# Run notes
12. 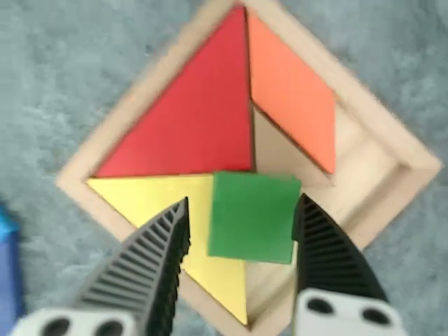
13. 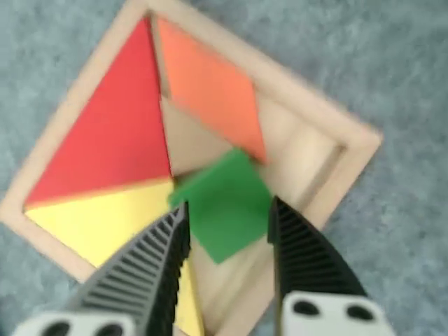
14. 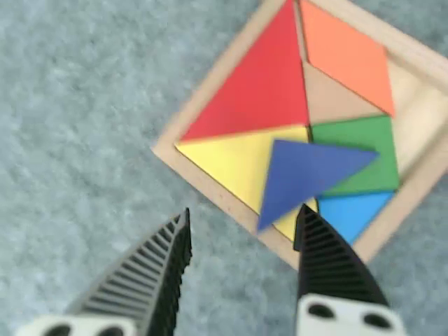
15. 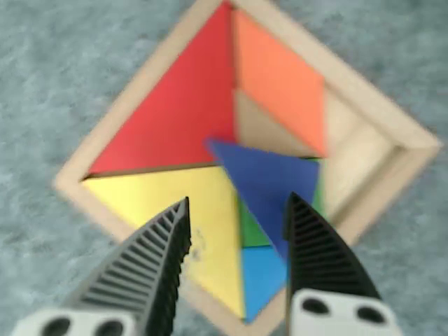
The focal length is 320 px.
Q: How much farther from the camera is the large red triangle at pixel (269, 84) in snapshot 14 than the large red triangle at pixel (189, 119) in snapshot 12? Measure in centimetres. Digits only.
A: 2.5
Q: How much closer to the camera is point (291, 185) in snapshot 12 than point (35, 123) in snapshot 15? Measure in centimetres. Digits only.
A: 2.2
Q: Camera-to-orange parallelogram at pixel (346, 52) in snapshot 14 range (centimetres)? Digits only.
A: 15.5
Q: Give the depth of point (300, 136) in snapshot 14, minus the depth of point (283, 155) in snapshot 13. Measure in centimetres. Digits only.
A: 2.4
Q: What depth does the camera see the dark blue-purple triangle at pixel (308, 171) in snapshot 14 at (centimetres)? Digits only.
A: 15.3
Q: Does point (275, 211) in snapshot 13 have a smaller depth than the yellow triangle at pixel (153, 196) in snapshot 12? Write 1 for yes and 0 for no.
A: 1
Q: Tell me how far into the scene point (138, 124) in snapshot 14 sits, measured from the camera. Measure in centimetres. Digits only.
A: 18.5
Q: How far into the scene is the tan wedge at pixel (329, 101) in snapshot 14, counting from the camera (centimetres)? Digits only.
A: 15.8
